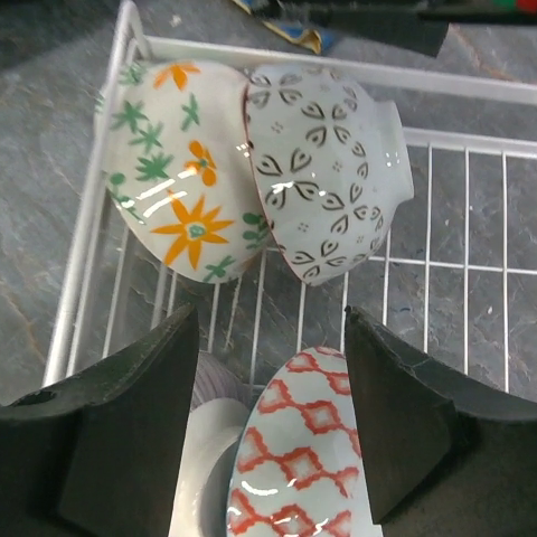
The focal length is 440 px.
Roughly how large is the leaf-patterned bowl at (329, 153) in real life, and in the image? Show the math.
Real size: about 9.4 cm
Opposite edges: (313, 68), (349, 268)
Size in pixels = sqrt((349 - 313)^2 + (268 - 68)^2) = 203 px
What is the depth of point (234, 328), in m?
0.303
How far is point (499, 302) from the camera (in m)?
0.325
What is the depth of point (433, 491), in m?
0.069
